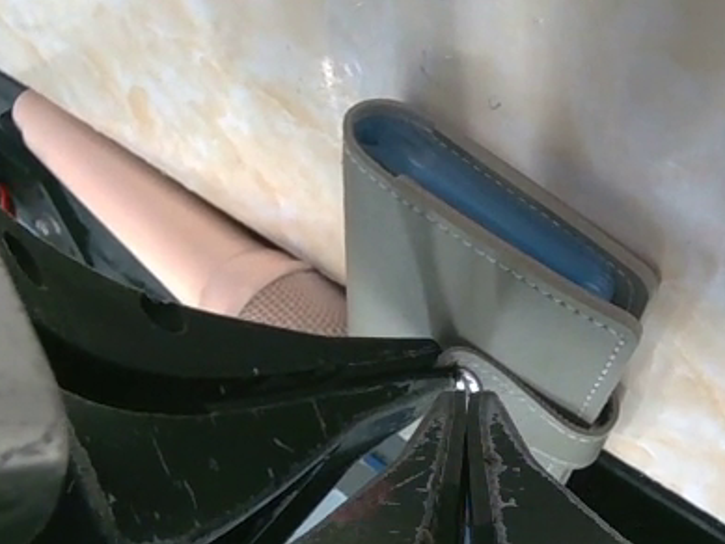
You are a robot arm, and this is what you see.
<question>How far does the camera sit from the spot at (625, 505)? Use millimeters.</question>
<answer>About 216 mm.</answer>
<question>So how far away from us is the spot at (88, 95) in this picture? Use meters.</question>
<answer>About 0.327 m.</answer>
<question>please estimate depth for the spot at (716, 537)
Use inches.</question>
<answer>About 7.7 in.</answer>
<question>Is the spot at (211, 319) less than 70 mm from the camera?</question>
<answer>No.</answer>
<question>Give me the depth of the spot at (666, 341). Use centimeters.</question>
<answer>About 15.9 cm.</answer>
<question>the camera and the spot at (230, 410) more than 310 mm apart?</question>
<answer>No.</answer>
